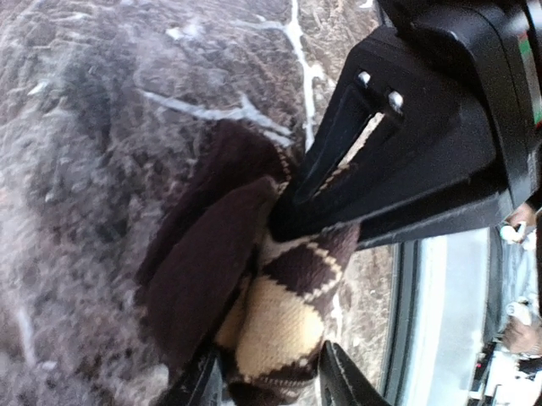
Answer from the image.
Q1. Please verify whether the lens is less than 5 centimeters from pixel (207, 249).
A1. no

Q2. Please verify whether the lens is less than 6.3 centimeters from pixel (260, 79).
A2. no

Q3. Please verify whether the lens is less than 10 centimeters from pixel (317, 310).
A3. yes

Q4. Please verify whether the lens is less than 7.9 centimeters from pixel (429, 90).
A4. yes

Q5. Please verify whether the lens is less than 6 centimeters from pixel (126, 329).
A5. no

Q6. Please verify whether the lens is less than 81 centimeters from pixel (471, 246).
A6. yes

